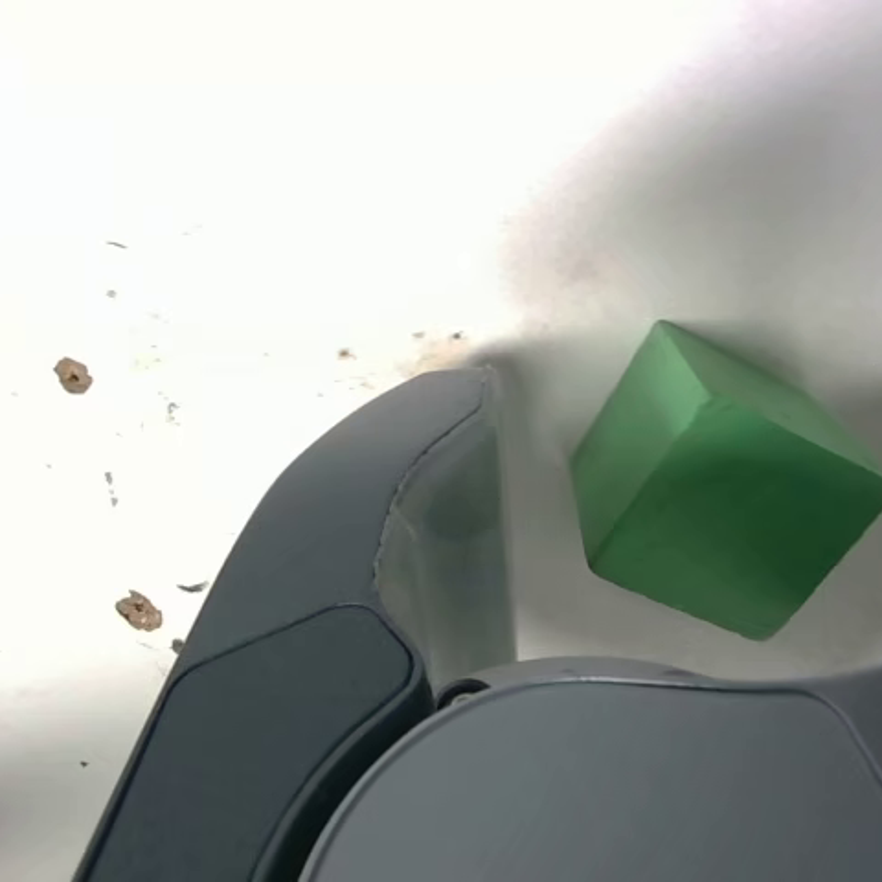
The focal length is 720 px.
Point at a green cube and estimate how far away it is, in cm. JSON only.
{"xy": [723, 487], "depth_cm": 11.9}
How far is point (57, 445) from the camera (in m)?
0.16
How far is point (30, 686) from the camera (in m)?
0.20
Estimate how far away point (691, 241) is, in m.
0.14
